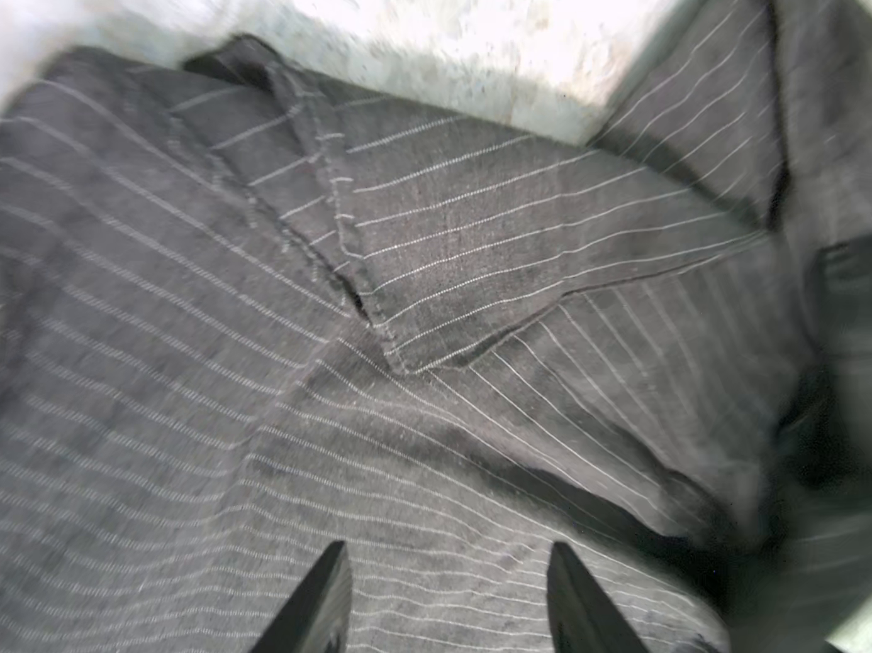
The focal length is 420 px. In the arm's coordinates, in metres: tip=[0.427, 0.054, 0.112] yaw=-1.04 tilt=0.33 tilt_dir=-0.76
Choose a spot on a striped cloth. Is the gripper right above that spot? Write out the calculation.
Striped cloth: pixel (332, 312)
Spot straight below the gripper: (372, 356)
Gap right in the image ≈ -0.015 m
Gap up in the image ≈ 0.020 m
Image right, in the arm's axes = (cos(yaw), sin(yaw)) = (cos(-1.04), sin(-1.04)) = (0.506, -0.862)
Image up, in the arm's axes = (-sin(yaw), cos(yaw)) = (0.862, 0.506)
Move = gap right × image right + gap up × image up = -0.015 × (0.506, -0.862) + 0.020 × (0.862, 0.506) = (0.010, 0.023) m
Goal = tip + move = (0.427, 0.054) + (0.010, 0.023) = (0.437, 0.077) m
Length of the move = √(0.010² + 0.023²) = 0.025 m
Lined up (within 0.02 m)? 0.025 ≥ 0.02, so no
